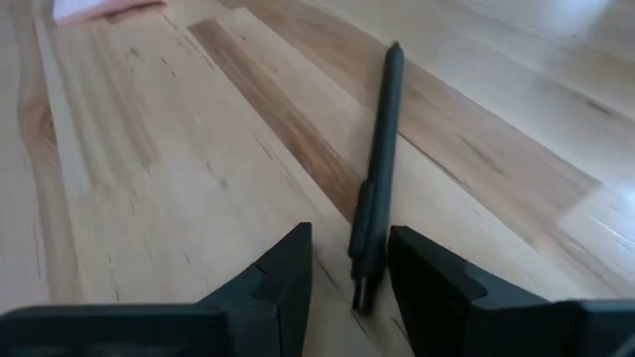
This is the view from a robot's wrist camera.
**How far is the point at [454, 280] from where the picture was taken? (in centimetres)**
Around 6.5 centimetres.

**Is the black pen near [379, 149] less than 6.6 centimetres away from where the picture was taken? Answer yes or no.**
No.

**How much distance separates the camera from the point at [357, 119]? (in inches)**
Around 5.8 inches.

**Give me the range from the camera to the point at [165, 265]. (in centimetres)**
Around 11.0 centimetres.

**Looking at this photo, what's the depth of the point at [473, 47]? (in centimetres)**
Around 17.7 centimetres.

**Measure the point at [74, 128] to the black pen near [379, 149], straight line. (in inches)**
Around 5.9 inches.

